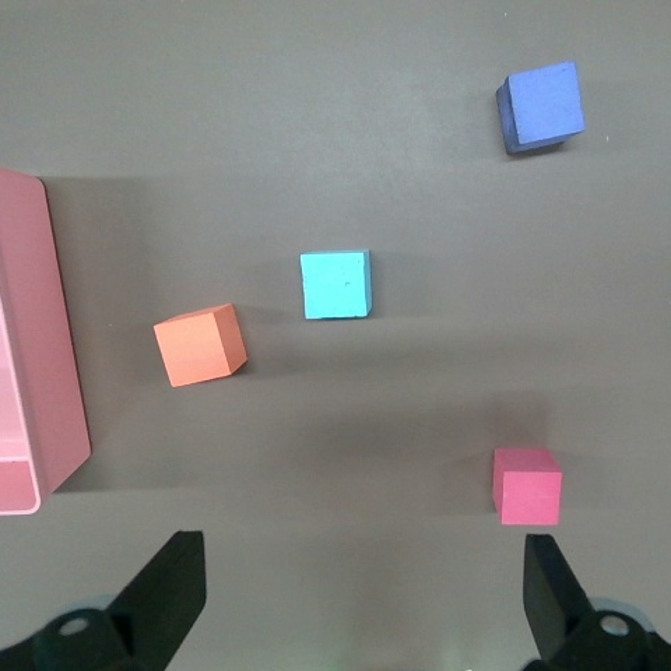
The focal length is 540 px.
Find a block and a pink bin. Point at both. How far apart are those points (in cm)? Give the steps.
Block: pixel (203, 345), depth ≈ 50.9 cm
Pink bin: pixel (23, 380), depth ≈ 48.4 cm
Difference across the image ≈ 15.8 cm
Depth difference = 50.9 - 48.4 = 2.5 cm
Distance = √(difference across the image² + depth difference²) = √(15.8² + 2.5²) = 16.0 cm
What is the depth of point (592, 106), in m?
0.52
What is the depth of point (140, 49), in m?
0.51
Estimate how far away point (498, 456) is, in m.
0.58
